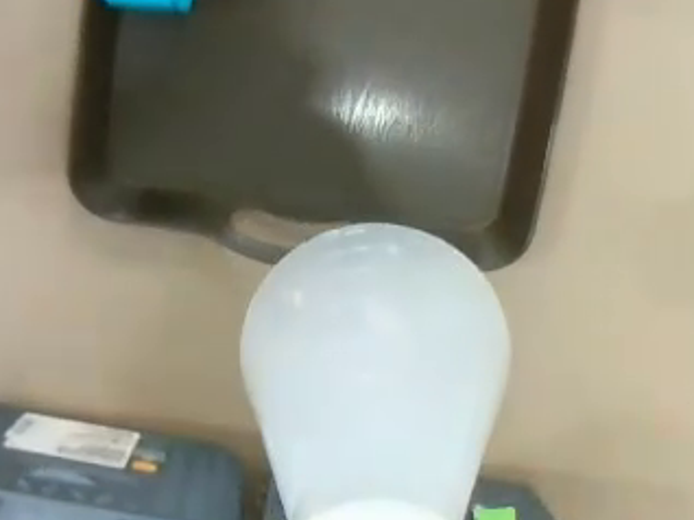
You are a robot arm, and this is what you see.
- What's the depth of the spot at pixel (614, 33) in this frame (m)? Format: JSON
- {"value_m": 0.484}
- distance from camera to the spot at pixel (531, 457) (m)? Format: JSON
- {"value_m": 0.556}
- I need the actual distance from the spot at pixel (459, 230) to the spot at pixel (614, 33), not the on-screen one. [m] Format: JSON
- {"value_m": 0.166}
